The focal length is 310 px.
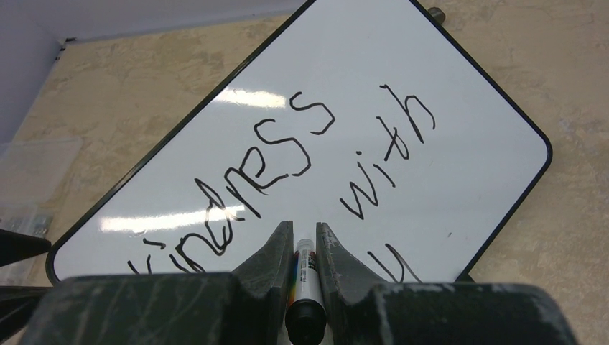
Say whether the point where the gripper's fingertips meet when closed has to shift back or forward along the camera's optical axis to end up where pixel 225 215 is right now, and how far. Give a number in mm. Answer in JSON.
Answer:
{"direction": "forward", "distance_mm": 121}

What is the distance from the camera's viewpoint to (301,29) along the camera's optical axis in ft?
0.959

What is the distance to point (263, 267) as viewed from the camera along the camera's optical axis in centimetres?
8.8

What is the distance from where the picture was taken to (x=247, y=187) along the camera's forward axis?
27.4 cm

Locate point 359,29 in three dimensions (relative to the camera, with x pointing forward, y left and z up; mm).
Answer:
(302, -48, 144)

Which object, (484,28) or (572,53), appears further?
(484,28)

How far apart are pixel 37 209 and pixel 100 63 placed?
33.4cm

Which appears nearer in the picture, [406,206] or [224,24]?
[406,206]

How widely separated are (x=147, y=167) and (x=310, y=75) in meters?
0.165

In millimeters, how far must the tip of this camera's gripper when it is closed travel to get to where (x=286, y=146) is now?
146

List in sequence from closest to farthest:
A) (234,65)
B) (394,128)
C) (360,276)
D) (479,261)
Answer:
(360,276), (394,128), (479,261), (234,65)

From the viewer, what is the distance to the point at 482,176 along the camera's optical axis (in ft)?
1.024

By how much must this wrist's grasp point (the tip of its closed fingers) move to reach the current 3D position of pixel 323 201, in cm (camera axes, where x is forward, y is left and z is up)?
(13.6, -1.4, 0.4)

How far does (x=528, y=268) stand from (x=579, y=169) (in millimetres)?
131

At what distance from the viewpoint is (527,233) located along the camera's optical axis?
0.335 metres

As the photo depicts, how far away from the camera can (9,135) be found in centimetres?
65.5

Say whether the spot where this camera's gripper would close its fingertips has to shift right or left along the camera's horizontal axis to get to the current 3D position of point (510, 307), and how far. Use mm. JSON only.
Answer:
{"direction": "right", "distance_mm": 23}

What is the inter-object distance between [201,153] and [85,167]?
40.9 cm

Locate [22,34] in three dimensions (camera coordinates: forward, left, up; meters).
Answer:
(0.699, 0.652, 0.323)

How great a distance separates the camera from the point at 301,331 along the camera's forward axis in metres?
0.081

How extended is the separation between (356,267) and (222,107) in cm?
22.5

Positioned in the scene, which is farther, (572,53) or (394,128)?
(572,53)

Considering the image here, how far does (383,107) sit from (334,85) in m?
0.052

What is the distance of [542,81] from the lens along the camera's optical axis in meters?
0.401

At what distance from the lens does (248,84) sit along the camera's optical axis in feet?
0.922

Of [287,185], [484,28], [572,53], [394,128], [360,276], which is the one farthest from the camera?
[484,28]

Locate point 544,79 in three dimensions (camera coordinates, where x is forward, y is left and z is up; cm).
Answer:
(40.1, -30.6, 12.7)
